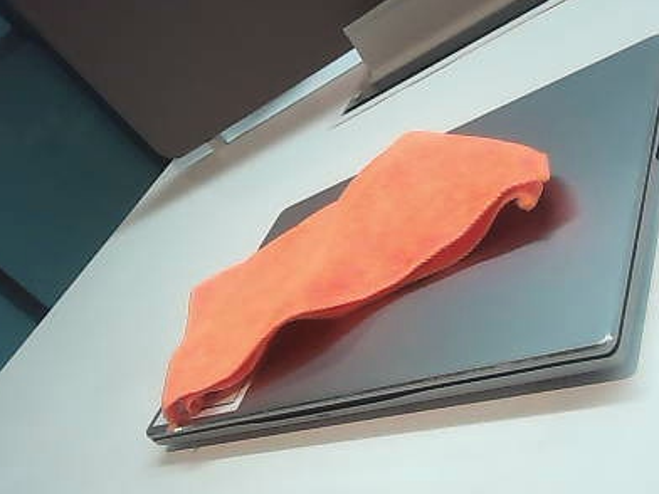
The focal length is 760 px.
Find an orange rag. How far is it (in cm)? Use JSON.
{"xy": [426, 202], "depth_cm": 41.5}
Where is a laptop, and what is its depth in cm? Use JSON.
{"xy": [537, 311], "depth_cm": 31.9}
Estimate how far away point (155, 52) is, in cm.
100.0
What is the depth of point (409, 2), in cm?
78.8
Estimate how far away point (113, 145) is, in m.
3.25
